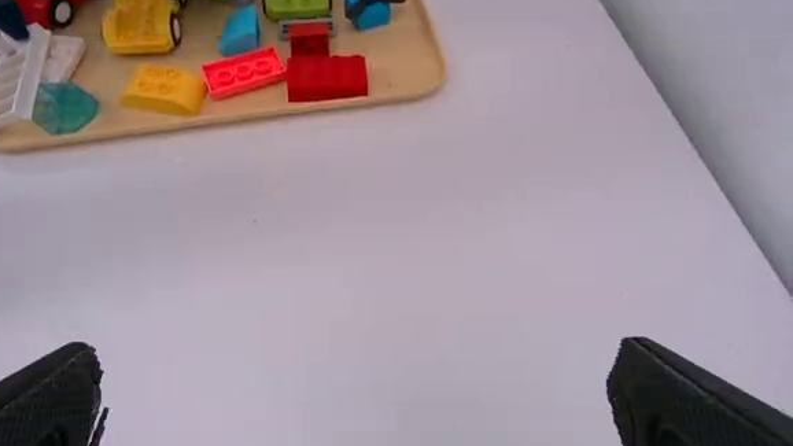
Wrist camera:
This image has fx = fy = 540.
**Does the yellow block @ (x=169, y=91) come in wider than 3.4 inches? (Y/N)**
N

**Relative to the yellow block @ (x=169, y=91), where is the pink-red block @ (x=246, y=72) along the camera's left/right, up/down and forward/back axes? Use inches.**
2.1 right, then 0.8 up, then 1.1 forward

